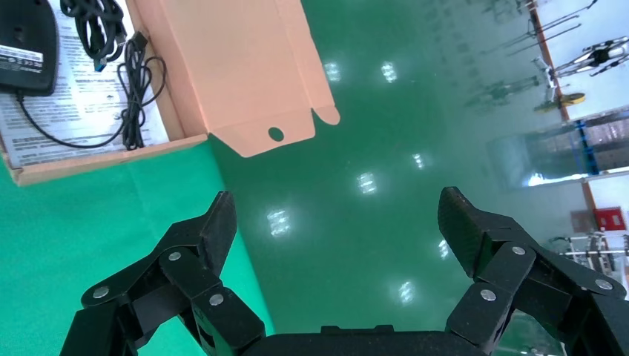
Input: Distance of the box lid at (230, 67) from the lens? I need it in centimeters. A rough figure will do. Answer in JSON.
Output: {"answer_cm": 43}
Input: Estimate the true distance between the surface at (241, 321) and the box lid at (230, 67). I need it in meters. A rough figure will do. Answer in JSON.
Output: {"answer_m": 0.41}
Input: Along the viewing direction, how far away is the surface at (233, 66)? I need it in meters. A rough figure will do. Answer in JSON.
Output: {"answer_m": 0.43}
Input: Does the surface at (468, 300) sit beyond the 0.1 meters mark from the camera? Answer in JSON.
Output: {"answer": false}
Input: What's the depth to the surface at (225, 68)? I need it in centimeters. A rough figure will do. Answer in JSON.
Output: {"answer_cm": 42}
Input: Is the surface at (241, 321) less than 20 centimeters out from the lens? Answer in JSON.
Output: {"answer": true}
